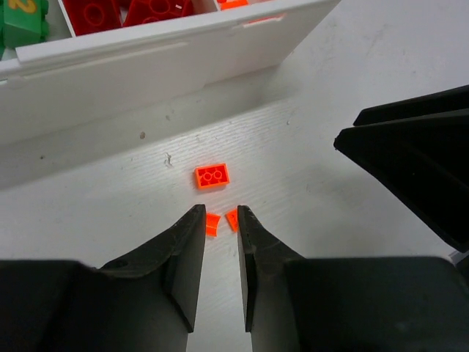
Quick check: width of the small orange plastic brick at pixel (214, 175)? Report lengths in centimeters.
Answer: Looks like 1.6cm.
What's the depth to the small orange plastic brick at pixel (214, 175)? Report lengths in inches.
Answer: That's 8.5in.
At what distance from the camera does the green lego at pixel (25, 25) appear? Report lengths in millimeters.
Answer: About 179mm from the camera.
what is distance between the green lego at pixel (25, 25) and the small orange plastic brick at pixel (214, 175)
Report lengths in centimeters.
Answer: The distance is about 15.4cm.
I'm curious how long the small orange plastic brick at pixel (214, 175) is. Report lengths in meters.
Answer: 0.024m end to end.
